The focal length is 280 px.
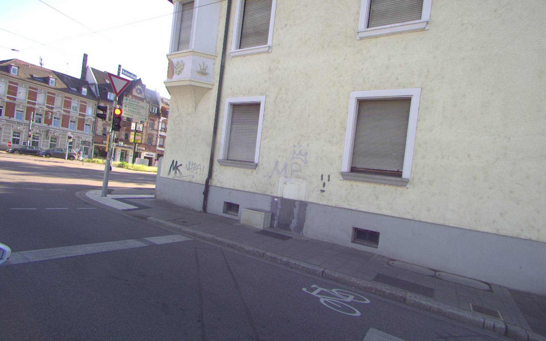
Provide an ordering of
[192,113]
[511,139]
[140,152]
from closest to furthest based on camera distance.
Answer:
[511,139] → [192,113] → [140,152]

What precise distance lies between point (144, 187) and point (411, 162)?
46.6 ft

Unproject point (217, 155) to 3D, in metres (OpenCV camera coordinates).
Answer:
(-1.82, -0.69, 8.99)

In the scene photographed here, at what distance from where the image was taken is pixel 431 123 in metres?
5.91

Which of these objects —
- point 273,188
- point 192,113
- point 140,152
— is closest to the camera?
point 273,188

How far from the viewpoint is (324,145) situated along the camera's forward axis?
710 cm

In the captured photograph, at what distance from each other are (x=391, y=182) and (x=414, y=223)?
0.94m

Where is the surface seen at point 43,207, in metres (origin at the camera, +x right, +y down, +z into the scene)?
(-5.96, 0.72, 7.25)

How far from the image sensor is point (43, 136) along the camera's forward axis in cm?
4784

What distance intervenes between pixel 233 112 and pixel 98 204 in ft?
16.7

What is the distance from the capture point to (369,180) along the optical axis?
640 cm

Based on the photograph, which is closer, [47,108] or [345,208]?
[345,208]

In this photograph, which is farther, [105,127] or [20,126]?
[105,127]

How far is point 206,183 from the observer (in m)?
8.87

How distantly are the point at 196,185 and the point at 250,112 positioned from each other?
2.95 metres

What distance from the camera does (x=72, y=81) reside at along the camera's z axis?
5398cm

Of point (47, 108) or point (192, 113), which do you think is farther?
point (47, 108)

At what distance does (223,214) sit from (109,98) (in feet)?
215

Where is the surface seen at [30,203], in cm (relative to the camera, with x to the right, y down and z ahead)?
(-641, 65, 737)

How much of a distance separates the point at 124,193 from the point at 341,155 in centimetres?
922

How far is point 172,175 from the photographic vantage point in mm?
10065

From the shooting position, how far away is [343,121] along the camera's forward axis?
22.5 ft

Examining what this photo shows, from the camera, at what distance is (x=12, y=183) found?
10.4 meters
